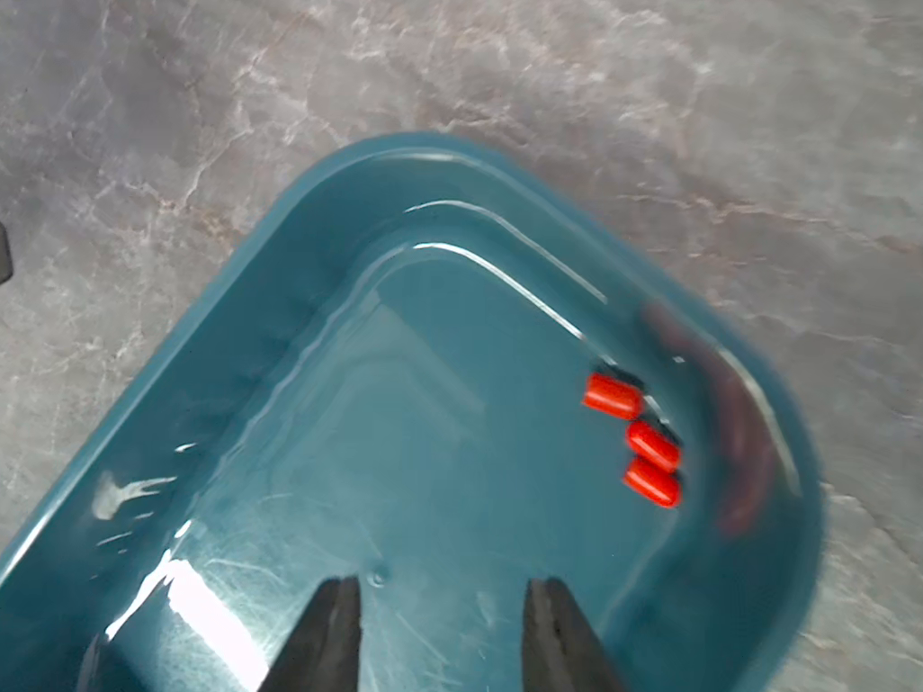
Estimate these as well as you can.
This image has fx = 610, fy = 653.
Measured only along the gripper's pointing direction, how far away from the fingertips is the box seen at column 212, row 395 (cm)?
9.6 cm from the fingertips.
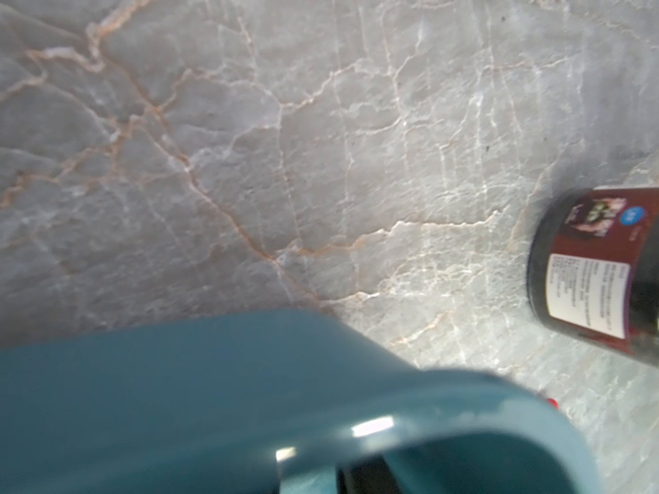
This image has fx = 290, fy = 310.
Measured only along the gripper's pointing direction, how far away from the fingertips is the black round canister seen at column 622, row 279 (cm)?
2.9 cm from the fingertips.
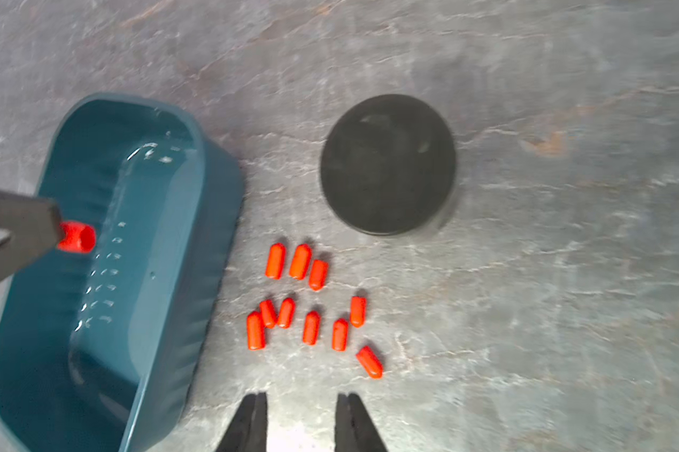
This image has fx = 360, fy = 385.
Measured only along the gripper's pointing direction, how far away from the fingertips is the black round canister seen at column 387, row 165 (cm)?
10.8 cm from the fingertips.
